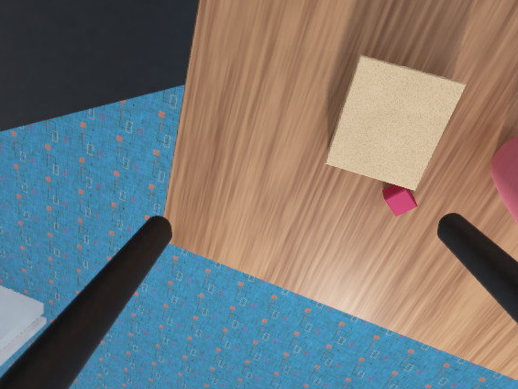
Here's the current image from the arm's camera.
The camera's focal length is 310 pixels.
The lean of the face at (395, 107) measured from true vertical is 90°.
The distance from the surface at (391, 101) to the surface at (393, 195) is 85 mm.
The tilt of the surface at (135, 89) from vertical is 0°.
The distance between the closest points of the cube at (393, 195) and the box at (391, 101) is 5 mm.
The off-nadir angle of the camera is 31°.
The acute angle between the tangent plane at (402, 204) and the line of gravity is 90°.
